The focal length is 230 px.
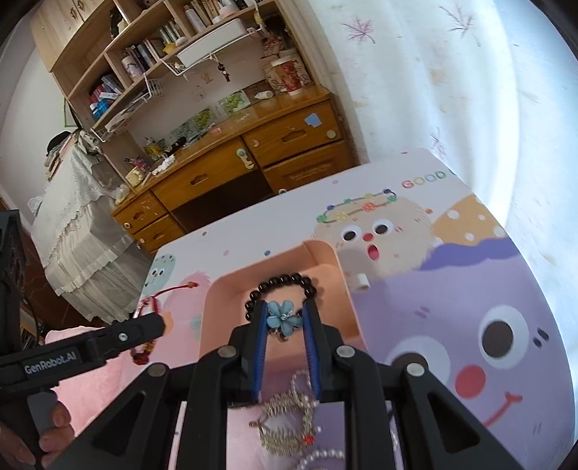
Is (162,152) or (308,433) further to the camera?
(162,152)

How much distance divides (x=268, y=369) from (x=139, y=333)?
0.461 feet

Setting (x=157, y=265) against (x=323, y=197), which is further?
(x=157, y=265)

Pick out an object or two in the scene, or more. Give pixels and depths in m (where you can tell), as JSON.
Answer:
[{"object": "black bead bracelet", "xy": [284, 281]}, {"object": "box", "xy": [223, 300], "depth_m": 0.301}, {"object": "blue flower ornament", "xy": [282, 317], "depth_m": 0.122}]

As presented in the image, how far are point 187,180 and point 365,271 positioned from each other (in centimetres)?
85.1

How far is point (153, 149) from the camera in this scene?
3.959ft

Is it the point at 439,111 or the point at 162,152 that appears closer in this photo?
the point at 439,111

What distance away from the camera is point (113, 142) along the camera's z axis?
1019 millimetres

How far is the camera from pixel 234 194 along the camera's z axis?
107.7 centimetres

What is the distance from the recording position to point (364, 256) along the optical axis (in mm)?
282

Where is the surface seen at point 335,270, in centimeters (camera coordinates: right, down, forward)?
(5.7, 4.4, 28.1)

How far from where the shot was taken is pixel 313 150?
0.820m

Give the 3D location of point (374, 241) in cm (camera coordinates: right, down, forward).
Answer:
(11.2, 0.8, 29.1)

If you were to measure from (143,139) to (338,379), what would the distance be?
1.657 metres

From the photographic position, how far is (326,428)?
15.9 centimetres

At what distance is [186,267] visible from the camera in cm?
43.1

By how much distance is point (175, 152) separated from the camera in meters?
1.051

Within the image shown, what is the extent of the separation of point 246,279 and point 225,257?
0.113 m
